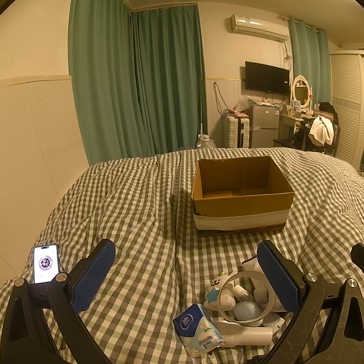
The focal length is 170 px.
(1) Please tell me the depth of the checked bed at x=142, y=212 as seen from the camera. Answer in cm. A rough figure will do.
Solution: 39 cm
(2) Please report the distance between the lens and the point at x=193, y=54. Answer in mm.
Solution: 1926 mm
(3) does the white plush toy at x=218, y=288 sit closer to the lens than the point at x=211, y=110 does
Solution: yes
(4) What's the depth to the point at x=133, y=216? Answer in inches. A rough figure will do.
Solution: 15 in
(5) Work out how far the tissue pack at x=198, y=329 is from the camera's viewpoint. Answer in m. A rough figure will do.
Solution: 0.16 m
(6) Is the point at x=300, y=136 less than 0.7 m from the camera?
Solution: no
